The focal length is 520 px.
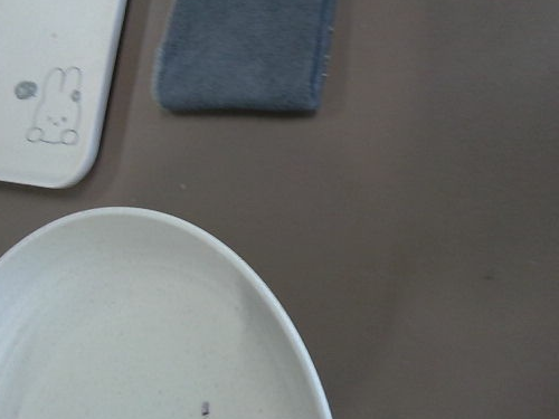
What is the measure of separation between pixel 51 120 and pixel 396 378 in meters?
0.330

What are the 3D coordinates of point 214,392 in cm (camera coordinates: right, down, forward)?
(-2.3, 6.3, 18.0)

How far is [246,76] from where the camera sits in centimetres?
32.7

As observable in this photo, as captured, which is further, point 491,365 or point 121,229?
point 491,365

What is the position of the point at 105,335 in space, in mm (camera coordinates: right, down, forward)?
(-66, 48, 199)

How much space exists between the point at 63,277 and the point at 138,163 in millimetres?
182

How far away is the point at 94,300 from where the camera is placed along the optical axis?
20.1 cm

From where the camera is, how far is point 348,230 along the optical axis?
0.958 feet

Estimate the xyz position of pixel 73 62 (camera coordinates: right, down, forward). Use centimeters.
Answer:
(-16.6, -11.9, 42.1)

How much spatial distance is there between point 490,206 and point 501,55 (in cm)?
8.0

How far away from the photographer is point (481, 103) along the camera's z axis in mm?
268

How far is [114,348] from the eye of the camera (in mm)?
197

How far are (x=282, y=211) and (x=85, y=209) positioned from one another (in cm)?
16.7

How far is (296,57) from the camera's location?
1.024ft

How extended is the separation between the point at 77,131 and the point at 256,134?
6.36 inches

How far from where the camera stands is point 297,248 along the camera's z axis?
1.000ft

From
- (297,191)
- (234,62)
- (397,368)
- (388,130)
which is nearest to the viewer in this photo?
(397,368)

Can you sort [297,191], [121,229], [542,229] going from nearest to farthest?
[121,229], [542,229], [297,191]

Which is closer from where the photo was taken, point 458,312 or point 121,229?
point 121,229

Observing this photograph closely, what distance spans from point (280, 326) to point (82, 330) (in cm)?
8.7

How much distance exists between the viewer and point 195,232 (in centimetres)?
17.6

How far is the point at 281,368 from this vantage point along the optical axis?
0.169 m

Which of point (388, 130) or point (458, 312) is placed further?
point (388, 130)
